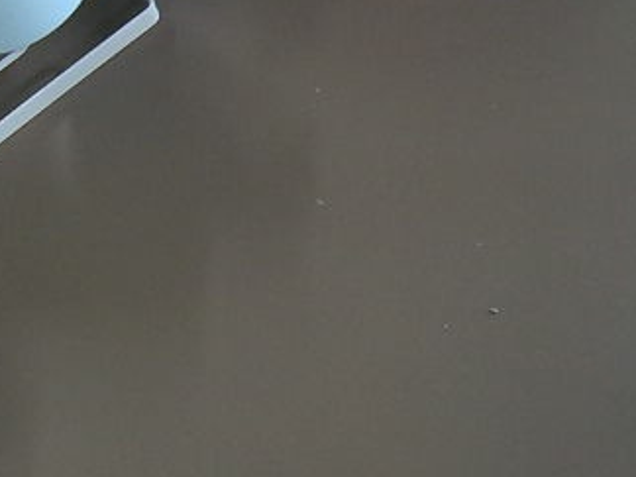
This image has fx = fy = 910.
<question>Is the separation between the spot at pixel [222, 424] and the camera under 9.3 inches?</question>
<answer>no</answer>
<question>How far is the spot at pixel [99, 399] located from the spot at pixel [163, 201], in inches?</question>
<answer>3.7</answer>
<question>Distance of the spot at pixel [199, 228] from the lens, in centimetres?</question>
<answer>41.0</answer>
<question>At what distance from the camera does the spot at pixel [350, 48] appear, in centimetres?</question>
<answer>42.8</answer>
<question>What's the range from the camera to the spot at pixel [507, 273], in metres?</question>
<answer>0.404</answer>
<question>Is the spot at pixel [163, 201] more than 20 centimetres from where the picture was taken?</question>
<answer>yes</answer>
